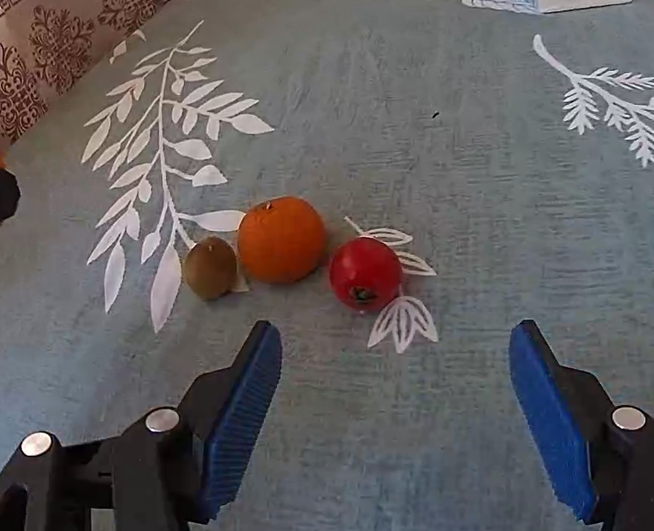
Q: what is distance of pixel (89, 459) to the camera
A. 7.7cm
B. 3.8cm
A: A
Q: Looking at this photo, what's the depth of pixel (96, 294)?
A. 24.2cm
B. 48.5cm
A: A
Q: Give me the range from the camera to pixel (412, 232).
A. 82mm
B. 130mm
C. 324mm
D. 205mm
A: D
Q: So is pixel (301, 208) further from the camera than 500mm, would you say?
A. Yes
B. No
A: B
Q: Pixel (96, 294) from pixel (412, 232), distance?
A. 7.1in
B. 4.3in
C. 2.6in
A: A
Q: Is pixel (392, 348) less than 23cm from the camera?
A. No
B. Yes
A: B
